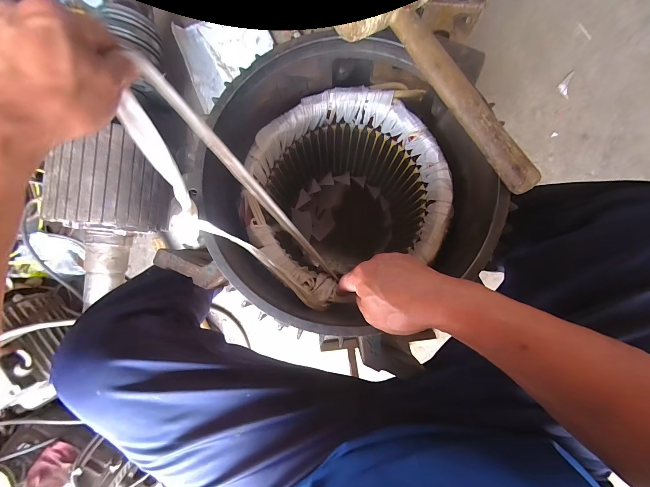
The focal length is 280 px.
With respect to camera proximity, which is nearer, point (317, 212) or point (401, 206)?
point (401, 206)

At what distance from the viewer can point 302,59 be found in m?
0.347

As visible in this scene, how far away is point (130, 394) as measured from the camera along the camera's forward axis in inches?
11.60

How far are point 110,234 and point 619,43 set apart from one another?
1363mm

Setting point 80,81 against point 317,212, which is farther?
point 317,212

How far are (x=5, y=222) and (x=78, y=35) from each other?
0.422ft

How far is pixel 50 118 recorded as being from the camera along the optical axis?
174mm

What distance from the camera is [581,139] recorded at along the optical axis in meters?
0.738

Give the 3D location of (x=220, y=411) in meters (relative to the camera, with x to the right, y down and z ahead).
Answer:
(-0.121, 0.195, 0.325)

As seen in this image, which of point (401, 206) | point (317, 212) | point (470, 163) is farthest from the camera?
point (317, 212)

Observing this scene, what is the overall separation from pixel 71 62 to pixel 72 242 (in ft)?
2.546

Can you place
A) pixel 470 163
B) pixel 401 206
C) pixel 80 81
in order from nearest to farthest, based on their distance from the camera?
pixel 80 81, pixel 470 163, pixel 401 206

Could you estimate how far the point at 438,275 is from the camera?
268 mm

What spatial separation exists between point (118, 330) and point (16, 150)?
0.734 feet

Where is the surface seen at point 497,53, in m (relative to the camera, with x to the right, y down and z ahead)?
(0.481, -0.530, 0.779)

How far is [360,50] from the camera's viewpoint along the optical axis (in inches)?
13.52

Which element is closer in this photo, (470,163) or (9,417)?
(470,163)

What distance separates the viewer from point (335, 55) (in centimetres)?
35.1

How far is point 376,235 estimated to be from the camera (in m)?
0.749

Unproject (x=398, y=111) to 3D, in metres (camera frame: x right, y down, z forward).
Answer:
(0.104, -0.187, 0.395)

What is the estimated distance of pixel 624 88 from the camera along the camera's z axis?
74.0 cm

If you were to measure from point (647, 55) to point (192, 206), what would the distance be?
1.179 meters

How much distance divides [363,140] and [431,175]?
0.147 meters
